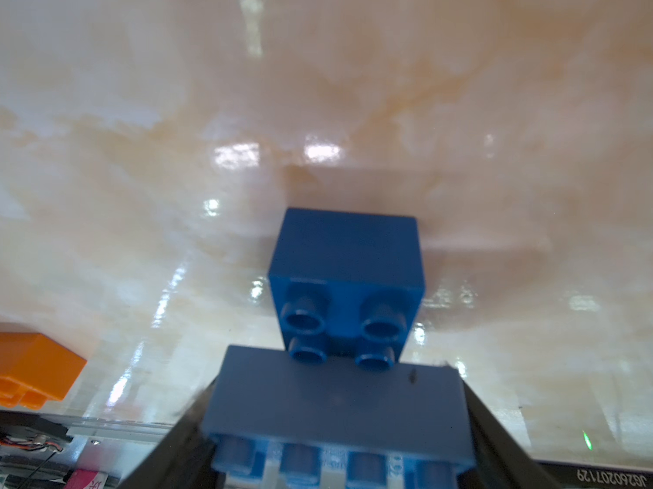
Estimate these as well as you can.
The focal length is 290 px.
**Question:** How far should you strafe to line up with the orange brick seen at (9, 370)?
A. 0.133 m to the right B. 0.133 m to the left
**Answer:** B. 0.133 m to the left

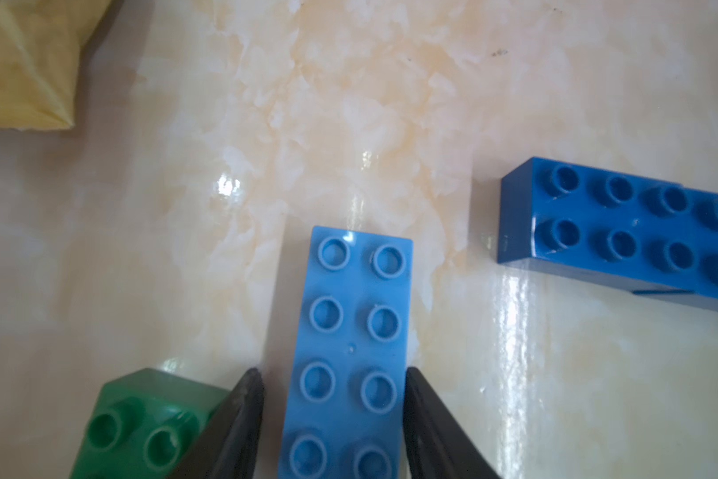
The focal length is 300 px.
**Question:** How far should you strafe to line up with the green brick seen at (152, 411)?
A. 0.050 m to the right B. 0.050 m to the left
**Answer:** B. 0.050 m to the left

